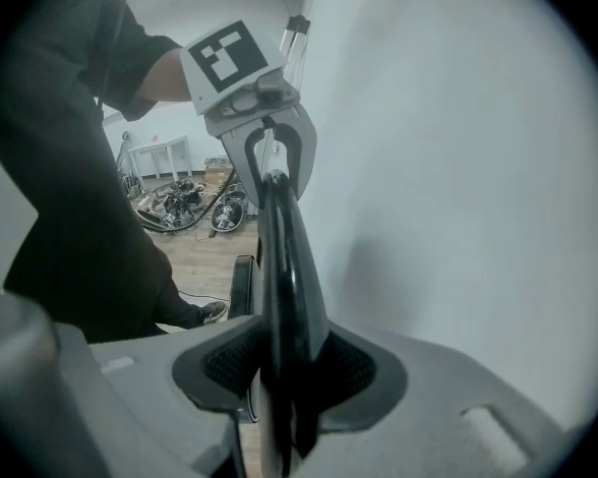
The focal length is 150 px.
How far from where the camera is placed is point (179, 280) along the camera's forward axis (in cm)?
103.5

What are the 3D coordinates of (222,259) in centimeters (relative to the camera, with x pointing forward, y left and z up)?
(125.6, 67.8, -18.5)

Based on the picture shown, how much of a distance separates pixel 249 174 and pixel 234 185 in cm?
229.5

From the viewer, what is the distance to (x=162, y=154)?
209.3 centimetres

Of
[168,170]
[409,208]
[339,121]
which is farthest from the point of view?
[168,170]

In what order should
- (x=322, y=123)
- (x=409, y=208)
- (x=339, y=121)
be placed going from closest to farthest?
(x=409, y=208), (x=339, y=121), (x=322, y=123)

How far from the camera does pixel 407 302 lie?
0.156 m

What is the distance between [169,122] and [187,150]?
69.5cm

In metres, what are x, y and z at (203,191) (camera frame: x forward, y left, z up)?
(2.069, 1.462, 0.738)

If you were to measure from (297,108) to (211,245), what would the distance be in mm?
1489

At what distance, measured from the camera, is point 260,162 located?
1.369 m

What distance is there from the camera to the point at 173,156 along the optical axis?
2.230 m

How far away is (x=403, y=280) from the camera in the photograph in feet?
0.551

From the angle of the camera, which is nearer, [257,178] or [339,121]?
[257,178]

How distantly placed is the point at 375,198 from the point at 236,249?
134.2 centimetres

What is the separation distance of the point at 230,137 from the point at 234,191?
2.133 metres

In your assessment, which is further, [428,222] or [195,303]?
[195,303]

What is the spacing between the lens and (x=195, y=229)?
4.842 ft

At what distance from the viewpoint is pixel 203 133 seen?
216.1 centimetres

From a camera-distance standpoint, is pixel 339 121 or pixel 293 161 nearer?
pixel 293 161

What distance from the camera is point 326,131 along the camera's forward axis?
0.441 m

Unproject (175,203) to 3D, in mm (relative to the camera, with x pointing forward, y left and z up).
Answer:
(1322, 1301, 377)

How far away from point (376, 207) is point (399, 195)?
0.046 m
